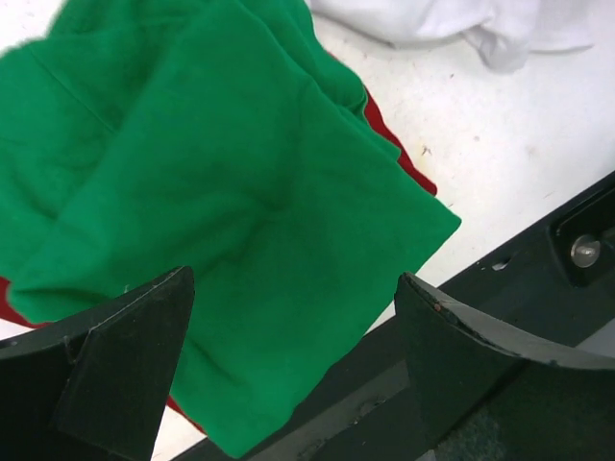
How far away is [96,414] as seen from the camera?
0.270 ft

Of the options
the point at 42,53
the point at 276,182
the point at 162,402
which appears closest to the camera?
the point at 162,402

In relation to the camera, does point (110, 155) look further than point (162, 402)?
Yes

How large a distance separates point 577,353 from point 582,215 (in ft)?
1.074

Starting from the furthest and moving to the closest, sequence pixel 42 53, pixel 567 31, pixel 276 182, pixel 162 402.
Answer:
1. pixel 567 31
2. pixel 276 182
3. pixel 42 53
4. pixel 162 402

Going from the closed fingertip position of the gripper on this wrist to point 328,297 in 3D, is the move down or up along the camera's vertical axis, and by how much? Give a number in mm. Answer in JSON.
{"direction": "down", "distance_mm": 21}

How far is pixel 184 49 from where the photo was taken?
17.1 cm

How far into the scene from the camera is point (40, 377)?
0.215ft

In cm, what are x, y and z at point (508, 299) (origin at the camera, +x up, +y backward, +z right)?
(-5.7, -33.5, 18.2)

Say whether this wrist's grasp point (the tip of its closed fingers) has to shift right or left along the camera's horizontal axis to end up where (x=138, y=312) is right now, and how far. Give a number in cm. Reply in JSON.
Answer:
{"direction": "left", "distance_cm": 4.0}

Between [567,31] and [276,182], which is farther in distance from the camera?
[567,31]

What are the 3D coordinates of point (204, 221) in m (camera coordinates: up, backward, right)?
(0.007, -0.199, -0.053)

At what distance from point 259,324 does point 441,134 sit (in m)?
0.203

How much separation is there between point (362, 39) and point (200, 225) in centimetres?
18.4

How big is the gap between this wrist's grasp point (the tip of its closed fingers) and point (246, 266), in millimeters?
81

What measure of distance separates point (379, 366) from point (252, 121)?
0.227 metres

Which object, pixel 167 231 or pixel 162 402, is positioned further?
pixel 167 231

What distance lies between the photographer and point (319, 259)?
0.752 feet

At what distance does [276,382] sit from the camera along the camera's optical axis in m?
0.224

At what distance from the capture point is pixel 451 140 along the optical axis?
30.1 centimetres

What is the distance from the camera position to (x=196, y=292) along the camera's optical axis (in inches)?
8.60

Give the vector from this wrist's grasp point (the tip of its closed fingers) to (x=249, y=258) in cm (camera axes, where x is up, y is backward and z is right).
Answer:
(0.3, -7.5, -2.8)

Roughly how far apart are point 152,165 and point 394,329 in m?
0.230

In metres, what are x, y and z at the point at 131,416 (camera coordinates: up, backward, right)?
(-0.048, -0.099, -0.046)

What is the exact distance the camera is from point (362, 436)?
0.320 meters

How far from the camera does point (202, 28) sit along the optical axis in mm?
168

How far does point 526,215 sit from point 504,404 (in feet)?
1.010
